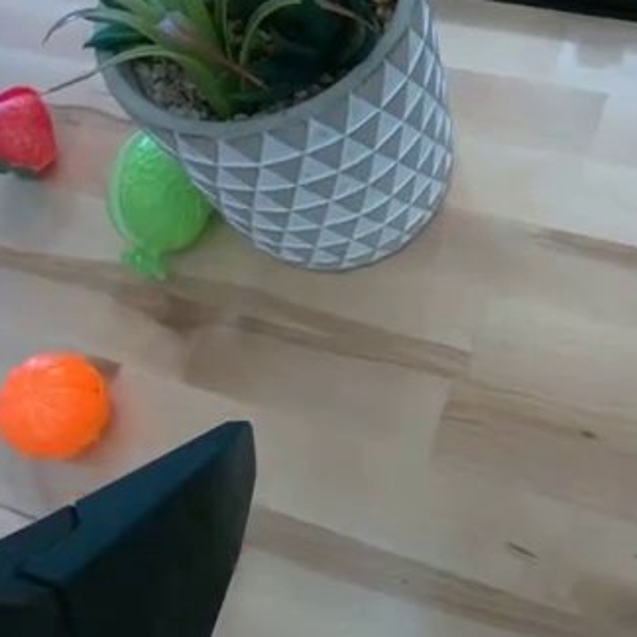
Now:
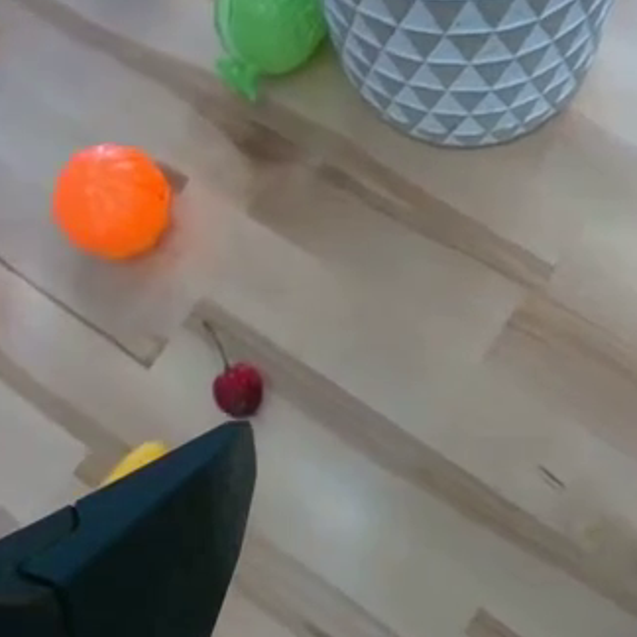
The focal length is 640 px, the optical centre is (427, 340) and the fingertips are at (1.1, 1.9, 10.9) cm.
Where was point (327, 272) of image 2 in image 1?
[265, 414]
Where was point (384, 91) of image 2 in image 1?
[271, 241]
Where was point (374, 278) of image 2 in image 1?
[309, 407]
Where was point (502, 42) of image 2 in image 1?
[351, 177]
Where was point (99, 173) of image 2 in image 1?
[34, 384]
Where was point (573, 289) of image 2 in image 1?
[492, 367]
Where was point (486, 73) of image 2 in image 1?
[349, 204]
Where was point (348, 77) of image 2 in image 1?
[241, 235]
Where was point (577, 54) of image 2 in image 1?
[428, 163]
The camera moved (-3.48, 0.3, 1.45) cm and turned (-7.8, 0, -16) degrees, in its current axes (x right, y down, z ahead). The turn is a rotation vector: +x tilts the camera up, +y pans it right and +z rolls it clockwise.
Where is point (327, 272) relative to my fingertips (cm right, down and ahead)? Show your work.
Match in image 1: (265, 414)
Lens distortion: small
Without the rotation = (265, 414) rotated by (7.8, 0, 16) degrees = (263, 280)
Shift in x = 263 - 327 = -64 px
Pixels from centre = 263 - 427 = -164 px
Depth = (focal length · move right - pixels from centre · move ahead) / shift = (640 · (-3.48) - (-164) · 1.45) / (-64) = (-2227.2 - (-237.8)) / (-64) = -1989.4 / (-64) = 31.1 cm
Right of the camera = (x - centre x) · depth / focal length = (327 - 427) · 31.1 / 640 = -4.9 cm
Down from the camera = (y - centre y) · depth / focal length = (272 - 340) · 31.1 / 640 = -3.3 cm
Offset = (right, down, depth) - fingertips = (-4.9, -3.3, 31.1) - (1.1, 1.9, 10.9) = (-6.0, -5.2, 20.2) cm
Between the fingers? no
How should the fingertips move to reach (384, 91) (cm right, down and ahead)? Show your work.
Match in image 1: (271, 241)
Lens distortion: small
Without the rotation = (271, 241) rotated by (7.8, 0, 16) degrees = (312, 109)
Shift in x = 312 - 384 = -72 px
Pixels from centre = 312 - 427 = -115 px
Depth = (focal length · move right - pixels from centre · move ahead) / shift = (640 · (-3.48) - (-115) · 1.45) / (-72) = (-2227.2 - (-166.75)) / (-72) = -2060.45 / (-72) = 28.6 cm
Right of the camera = (x - centre x) · depth / focal length = (384 - 427) · 28.6 / 640 = -1.9 cm
Down from the camera = (y - centre y) · depth / focal length = (91 - 340) · 28.6 / 640 = -11.1 cm
Offset = (right, down, depth) - fingertips = (-1.9, -11.1, 28.6) - (1.1, 1.9, 10.9) = (-3.0, -13.0, 17.7) cm
Between the fingers? no
